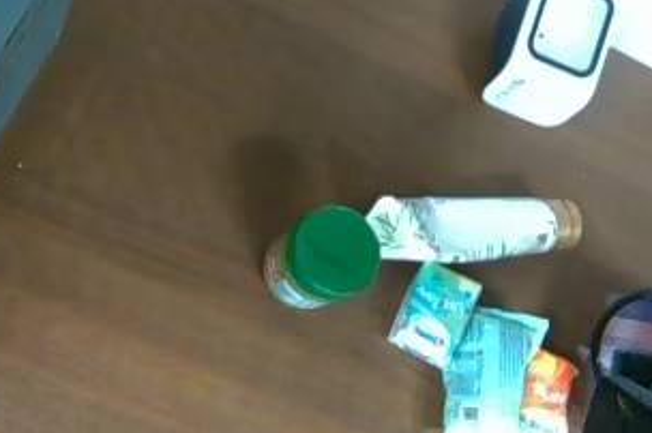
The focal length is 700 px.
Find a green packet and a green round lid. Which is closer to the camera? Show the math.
Green packet: at (442, 294), depth ≈ 57.7 cm
Green round lid: at (333, 241), depth ≈ 50.5 cm
Depths: 50.5 < 57.7
Answer: green round lid
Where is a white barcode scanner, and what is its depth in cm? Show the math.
Pixel: (556, 16)
Edge pixels: (499, 29), (601, 63)
Size in pixels = √((601 - 499)² + (63 - 29)²) = 108 px
Real size ≈ 9.8 cm
Distance from the camera = focal length × real size / size in pixels = 700 × 9.8 / 108 = 63.5 cm
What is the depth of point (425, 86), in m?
0.68
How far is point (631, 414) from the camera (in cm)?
8.3
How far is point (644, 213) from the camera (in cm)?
70.2
